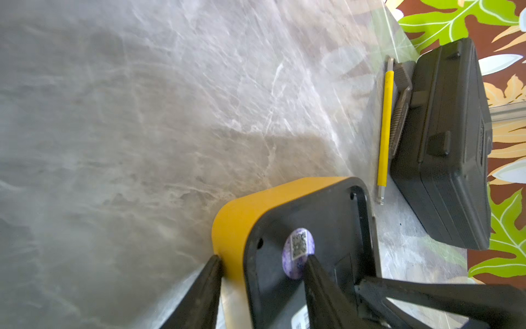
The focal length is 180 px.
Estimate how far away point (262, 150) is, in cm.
12.8
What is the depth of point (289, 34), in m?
0.148
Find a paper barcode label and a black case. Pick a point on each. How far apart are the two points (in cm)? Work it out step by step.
Paper barcode label: at (298, 239), depth ≈ 9.4 cm
Black case: at (439, 165), depth ≈ 19.5 cm
Gap in the image plane ≈ 17.3 cm
Depth gap = 19.5 - 9.4 = 10.1 cm
Distance = √(gap in the image plane² + depth gap²) = √(17.3² + 10.1²) = 20.0 cm
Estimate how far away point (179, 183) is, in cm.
9.7
